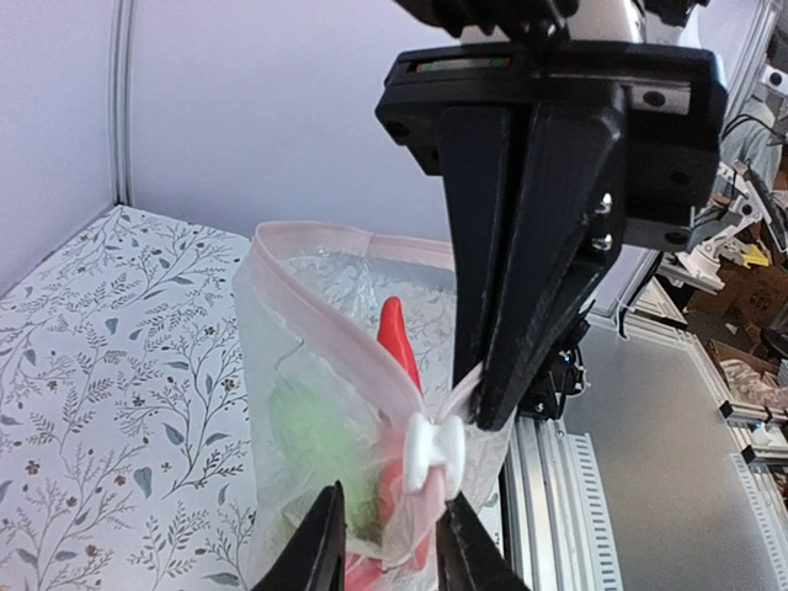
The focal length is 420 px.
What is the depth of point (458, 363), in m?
0.099
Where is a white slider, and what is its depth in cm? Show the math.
Position in the image: (431, 443)
Opposite edges: (404, 455), (465, 459)
Span in pixels = sqrt((465 - 404)^2 + (459 - 455)^2) = 61 px
Real span: about 1.2 cm
Depth = focal length * real span / span in pixels = 420 * 1.2 / 61 = 8.3 cm
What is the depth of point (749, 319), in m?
2.855
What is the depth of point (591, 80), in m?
0.084
